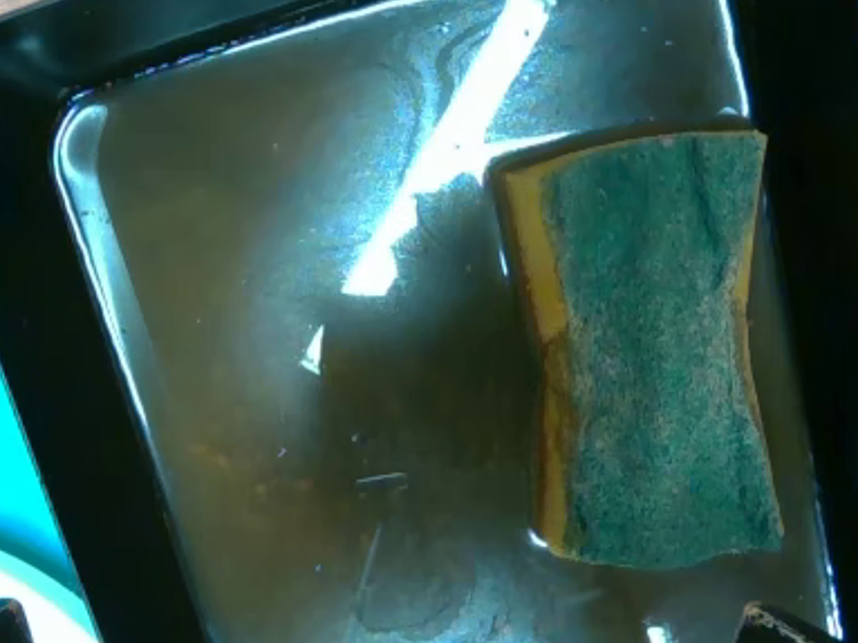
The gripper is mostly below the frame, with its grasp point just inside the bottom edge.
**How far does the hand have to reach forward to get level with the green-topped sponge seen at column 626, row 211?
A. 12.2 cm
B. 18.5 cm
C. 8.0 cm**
C

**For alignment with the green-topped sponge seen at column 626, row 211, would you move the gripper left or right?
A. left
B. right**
B

